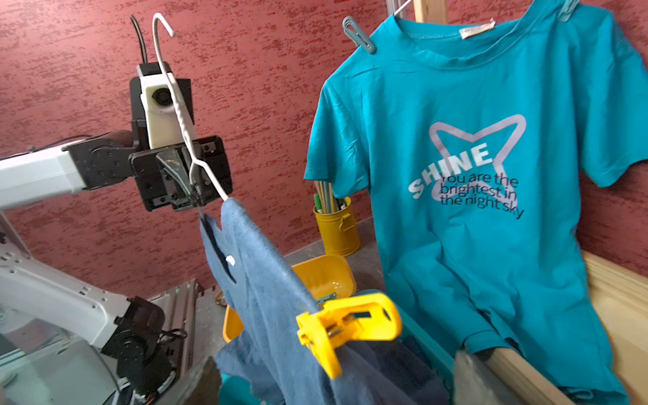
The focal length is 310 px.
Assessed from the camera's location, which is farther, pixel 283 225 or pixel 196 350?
pixel 283 225

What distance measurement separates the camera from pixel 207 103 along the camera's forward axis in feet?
2.441

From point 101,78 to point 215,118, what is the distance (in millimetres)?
233

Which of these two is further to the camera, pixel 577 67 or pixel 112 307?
pixel 112 307

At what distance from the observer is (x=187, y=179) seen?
31.5 centimetres

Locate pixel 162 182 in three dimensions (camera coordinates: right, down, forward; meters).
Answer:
(-0.184, -0.021, 0.360)

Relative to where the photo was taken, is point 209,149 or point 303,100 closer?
point 209,149

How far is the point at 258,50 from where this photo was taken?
744mm

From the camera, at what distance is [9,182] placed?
39.2 centimetres

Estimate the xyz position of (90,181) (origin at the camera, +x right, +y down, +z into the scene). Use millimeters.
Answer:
(-299, -25, 406)

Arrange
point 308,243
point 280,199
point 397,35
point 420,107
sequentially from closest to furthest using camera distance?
point 397,35 < point 420,107 < point 280,199 < point 308,243

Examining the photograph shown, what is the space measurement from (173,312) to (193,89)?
0.495 meters

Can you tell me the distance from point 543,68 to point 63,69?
0.860 metres

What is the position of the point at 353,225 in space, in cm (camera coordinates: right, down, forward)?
(7.2, 4.9, 73.7)

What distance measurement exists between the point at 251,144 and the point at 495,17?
58.5cm

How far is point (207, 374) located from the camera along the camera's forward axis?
0.088 m

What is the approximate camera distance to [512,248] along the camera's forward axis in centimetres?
50.2

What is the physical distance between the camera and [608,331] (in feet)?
1.366

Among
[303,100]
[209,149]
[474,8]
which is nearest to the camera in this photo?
[209,149]

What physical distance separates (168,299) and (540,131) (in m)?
0.862

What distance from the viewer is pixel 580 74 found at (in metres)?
0.401

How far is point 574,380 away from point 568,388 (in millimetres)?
12

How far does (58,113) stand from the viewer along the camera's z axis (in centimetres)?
66.2
